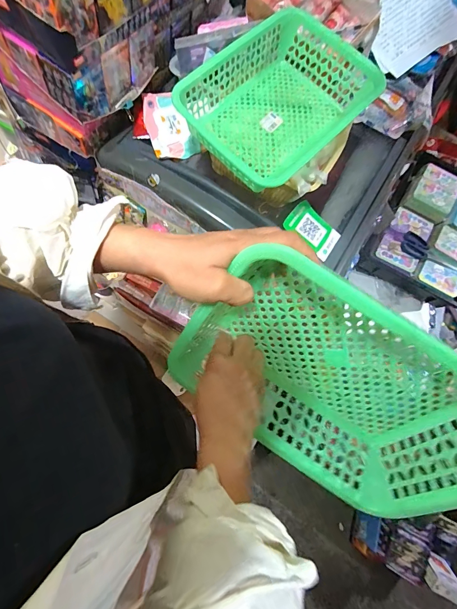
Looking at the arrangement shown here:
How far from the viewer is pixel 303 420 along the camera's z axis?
1.394 feet

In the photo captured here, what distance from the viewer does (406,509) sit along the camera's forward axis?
0.381 metres

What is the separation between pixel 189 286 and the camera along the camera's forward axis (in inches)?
10.25

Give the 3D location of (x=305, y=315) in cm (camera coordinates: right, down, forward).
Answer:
(7.9, 1.0, 35.8)

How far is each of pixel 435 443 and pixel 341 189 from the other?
625 millimetres

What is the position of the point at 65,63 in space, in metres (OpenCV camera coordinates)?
(-0.260, -0.383, 0.459)

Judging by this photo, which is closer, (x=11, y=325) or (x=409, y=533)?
(x=11, y=325)

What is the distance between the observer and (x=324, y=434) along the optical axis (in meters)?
0.427

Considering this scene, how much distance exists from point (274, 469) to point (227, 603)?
1.137m

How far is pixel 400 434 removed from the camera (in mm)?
416

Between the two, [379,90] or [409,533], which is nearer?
[379,90]

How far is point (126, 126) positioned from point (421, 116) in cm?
67.6

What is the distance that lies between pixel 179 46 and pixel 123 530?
76.5cm

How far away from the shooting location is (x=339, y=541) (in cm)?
123.4

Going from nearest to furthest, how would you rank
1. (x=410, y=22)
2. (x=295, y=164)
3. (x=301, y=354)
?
(x=301, y=354), (x=295, y=164), (x=410, y=22)

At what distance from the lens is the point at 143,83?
24.42 inches

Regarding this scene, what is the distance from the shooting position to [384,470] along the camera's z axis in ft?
1.358

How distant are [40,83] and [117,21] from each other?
16.9cm

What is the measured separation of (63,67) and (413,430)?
71.2cm

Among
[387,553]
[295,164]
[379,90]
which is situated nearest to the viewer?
[295,164]

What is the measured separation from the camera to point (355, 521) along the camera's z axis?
1.227 meters

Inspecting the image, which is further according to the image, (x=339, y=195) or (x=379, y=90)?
(x=339, y=195)

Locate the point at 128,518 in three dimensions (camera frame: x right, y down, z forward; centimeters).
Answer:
(-6.9, 14.1, 20.9)
